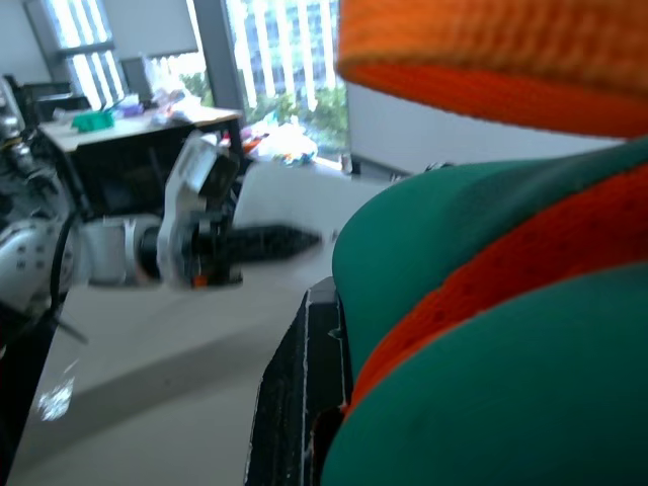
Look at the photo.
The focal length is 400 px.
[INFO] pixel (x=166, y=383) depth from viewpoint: 38.4 cm
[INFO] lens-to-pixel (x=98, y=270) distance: 33.2 cm
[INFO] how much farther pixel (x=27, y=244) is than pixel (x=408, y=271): 24.2 cm
